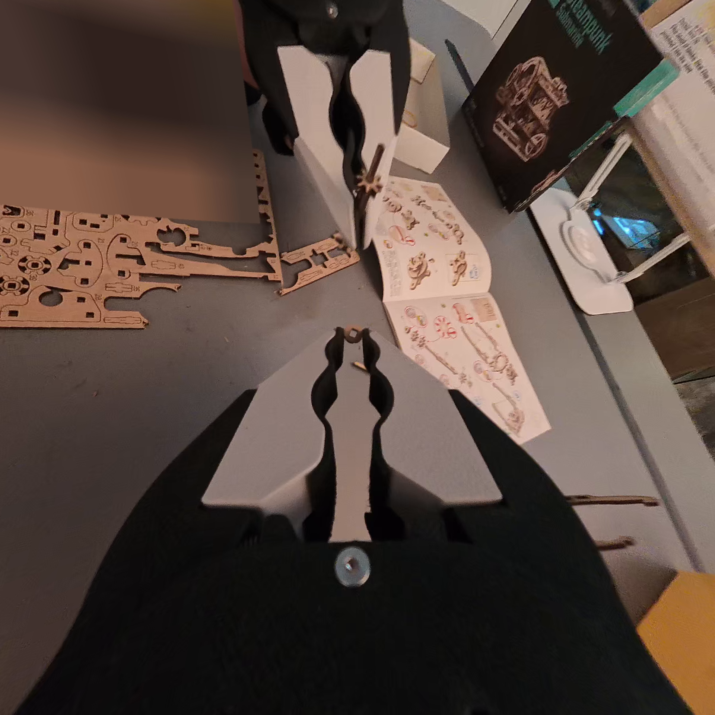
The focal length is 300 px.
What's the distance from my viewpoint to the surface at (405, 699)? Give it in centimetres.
3.8cm
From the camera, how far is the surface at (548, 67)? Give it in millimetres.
340mm
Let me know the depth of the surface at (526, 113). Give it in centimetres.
36.6cm
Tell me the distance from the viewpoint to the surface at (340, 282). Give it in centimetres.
24.8cm
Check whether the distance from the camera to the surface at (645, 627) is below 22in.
yes
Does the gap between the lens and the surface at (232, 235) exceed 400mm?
no
